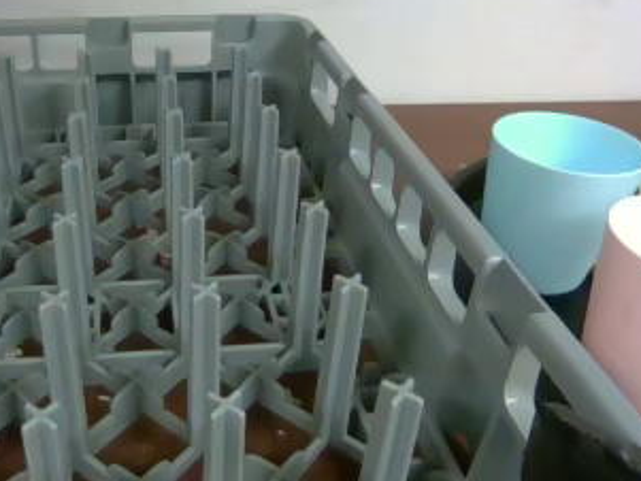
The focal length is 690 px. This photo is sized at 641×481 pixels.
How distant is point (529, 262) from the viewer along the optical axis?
41.2 cm

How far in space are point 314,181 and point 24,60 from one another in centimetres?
24.4

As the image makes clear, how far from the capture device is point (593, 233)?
1.279 ft

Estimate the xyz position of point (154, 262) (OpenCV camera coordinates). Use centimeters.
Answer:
(-9.3, 1.3, 38.1)

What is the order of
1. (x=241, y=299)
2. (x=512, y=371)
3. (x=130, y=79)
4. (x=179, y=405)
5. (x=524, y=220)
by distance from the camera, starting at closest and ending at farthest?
(x=512, y=371) < (x=179, y=405) < (x=241, y=299) < (x=524, y=220) < (x=130, y=79)

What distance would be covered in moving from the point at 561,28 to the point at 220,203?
386 mm

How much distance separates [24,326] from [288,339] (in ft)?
0.430

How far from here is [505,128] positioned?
399 millimetres

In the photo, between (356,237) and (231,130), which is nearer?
(356,237)

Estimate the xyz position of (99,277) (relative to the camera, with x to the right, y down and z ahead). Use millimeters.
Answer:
(-120, 21, 364)

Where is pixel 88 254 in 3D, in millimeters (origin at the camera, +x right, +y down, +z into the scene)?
(-129, 8, 371)

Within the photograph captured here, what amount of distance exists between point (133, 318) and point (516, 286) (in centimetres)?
18.3

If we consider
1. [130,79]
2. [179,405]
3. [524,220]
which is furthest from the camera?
[130,79]

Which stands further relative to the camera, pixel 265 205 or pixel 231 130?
pixel 231 130

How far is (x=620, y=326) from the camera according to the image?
32.4cm

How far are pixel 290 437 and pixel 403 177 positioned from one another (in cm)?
13.0

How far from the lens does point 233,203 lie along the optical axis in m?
0.443

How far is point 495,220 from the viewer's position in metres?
0.407

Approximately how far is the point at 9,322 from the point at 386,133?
0.210 meters

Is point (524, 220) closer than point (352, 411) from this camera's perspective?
No

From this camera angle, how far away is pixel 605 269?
0.322 m

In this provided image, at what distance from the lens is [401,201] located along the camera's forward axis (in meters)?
0.338

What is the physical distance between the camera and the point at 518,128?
407mm
